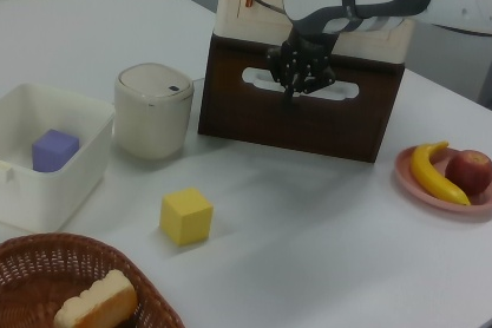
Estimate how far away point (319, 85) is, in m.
1.21
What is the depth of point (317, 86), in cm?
120.8
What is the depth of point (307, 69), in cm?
118.6
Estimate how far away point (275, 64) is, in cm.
121.2
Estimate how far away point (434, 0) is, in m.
0.79
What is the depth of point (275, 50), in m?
1.20
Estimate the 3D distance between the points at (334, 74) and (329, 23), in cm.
24.9
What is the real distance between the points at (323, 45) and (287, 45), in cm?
7.0
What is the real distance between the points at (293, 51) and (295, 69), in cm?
3.2
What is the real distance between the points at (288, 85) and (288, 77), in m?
0.02
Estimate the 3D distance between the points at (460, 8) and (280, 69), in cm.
47.5
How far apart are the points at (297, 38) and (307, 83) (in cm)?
11.1
